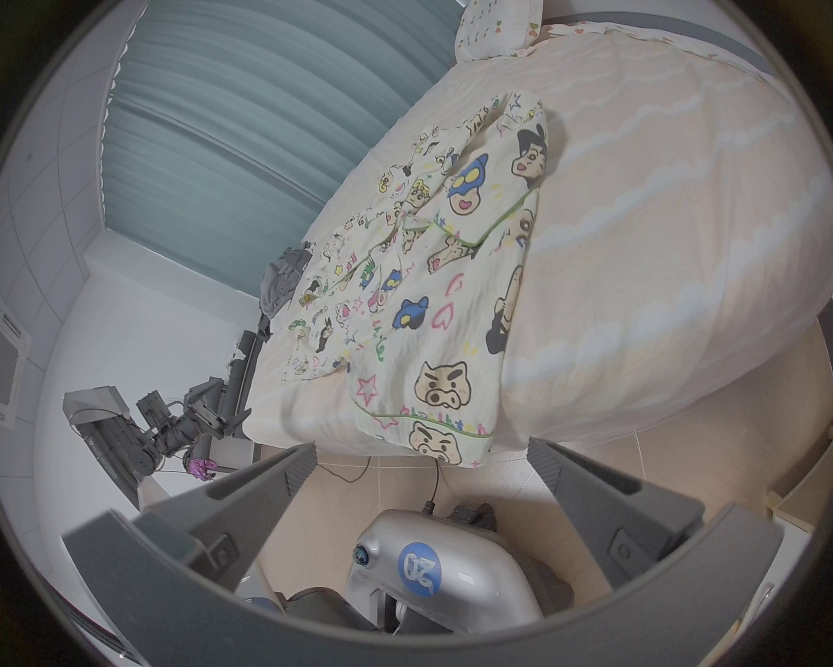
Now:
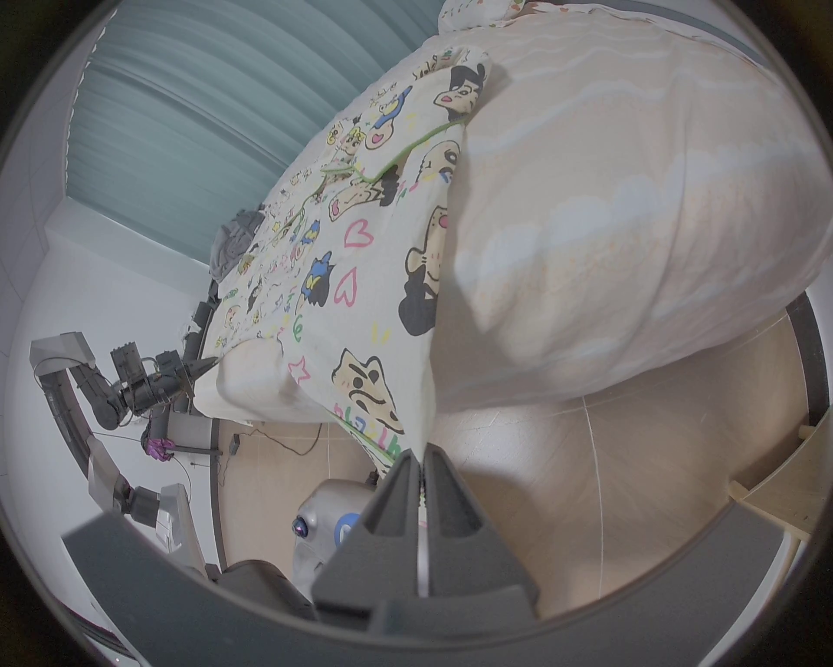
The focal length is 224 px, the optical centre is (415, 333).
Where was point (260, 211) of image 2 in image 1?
[307, 249]
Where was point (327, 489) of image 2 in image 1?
[387, 518]
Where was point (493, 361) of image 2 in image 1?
[576, 417]
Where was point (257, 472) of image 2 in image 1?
[301, 496]
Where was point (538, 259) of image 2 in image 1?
[620, 349]
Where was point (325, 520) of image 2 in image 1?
[387, 549]
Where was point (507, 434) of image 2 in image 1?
hidden
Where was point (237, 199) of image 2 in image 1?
[278, 234]
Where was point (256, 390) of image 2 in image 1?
[333, 433]
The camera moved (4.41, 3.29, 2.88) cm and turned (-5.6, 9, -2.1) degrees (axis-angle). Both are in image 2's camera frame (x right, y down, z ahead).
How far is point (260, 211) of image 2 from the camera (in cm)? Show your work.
Match in image 1: (307, 249)
Lens distortion: too large to triangulate
Depth by eye: about 75.5 cm
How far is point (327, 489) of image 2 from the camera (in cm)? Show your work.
Match in image 1: (387, 518)
Lens distortion: too large to triangulate
Depth by eye: about 36.7 cm
